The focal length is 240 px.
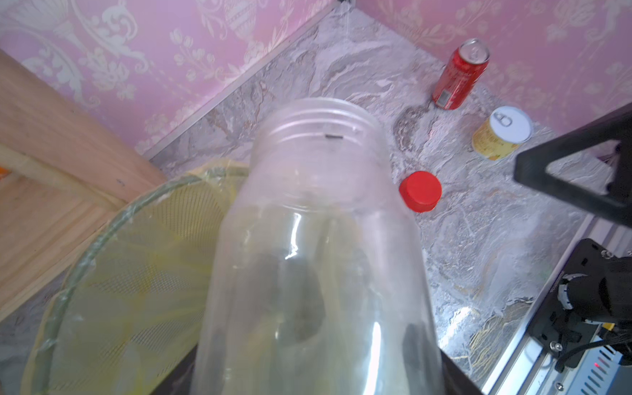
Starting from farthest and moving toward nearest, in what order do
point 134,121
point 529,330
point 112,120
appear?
point 134,121 > point 112,120 > point 529,330

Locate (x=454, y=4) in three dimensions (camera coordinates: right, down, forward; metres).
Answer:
(0.306, -0.397, 0.538)

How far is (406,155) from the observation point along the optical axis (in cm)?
50.2

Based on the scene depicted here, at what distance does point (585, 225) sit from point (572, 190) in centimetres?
47.8

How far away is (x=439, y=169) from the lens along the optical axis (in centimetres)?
48.8

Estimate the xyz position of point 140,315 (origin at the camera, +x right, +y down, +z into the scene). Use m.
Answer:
(-0.165, 0.105, 0.225)

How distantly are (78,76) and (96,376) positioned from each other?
0.42 meters

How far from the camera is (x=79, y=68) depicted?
37.5 centimetres

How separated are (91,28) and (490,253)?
0.72m

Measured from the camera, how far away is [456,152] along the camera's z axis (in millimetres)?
499

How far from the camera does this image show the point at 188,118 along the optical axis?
0.56 metres

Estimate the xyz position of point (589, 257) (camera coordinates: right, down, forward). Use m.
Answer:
(0.466, 0.096, 0.412)

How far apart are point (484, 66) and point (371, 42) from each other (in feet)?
0.92

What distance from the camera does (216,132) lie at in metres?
0.54

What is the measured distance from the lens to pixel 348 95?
0.56 meters

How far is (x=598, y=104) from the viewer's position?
0.47 metres

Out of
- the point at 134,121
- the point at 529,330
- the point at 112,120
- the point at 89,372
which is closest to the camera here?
the point at 89,372

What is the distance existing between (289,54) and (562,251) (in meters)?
0.68

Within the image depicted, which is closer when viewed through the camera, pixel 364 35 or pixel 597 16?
pixel 597 16

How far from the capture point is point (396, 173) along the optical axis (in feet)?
1.60

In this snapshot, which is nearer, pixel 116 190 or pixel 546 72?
pixel 116 190

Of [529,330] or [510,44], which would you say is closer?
[529,330]

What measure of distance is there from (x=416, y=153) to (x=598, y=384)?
1.419ft
